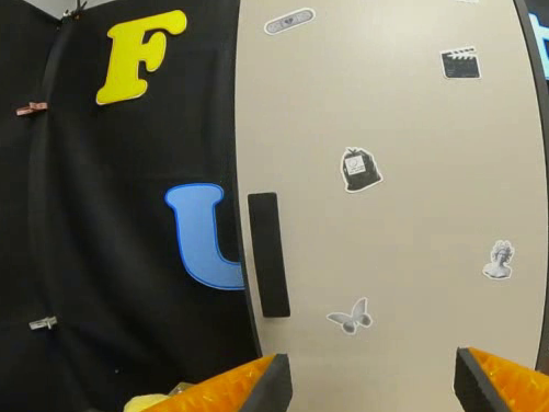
(1) Estimate the extra distance from the camera to the spot at (132, 107) compared with the spot at (403, 204).
[a] 1.236 metres
[b] 2.695 metres
[c] 5.878 metres
[d] 0.567 metres
Solution: [d]
(2) Is distance camera to the spot at (191, 49) smaller than 0.6 metres?
[a] Yes
[b] No
Solution: [b]
(3) Give the depth of the spot at (115, 228) relative to the camera.
[a] 0.939 metres
[b] 0.310 metres
[c] 0.540 metres
[d] 0.178 metres
Solution: [a]
(4) is the spot at (365, 262) closer than 0.17 metres to the camera
[a] No
[b] Yes
Solution: [a]
(5) What depth does the camera see the spot at (210, 241) at?
[a] 0.899 metres
[b] 1.808 metres
[c] 7.308 metres
[d] 3.635 metres
Solution: [a]
(6) In this photo, does the spot at (192, 156) lie less than 0.5 metres from the point the shot was taken from?
[a] Yes
[b] No
Solution: [b]
(7) What is the true 3D distance from the spot at (210, 241) to the spot at (132, 107)?
[a] 0.483 metres
[b] 0.758 metres
Solution: [a]
